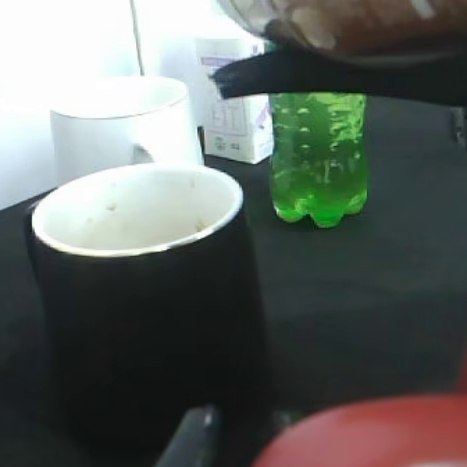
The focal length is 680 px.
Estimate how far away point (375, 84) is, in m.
0.200
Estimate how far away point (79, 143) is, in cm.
37.2
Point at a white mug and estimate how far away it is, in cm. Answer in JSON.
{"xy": [124, 124], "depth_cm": 36.0}
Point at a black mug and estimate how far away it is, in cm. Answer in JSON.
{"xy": [148, 314], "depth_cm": 23.2}
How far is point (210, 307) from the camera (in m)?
0.240
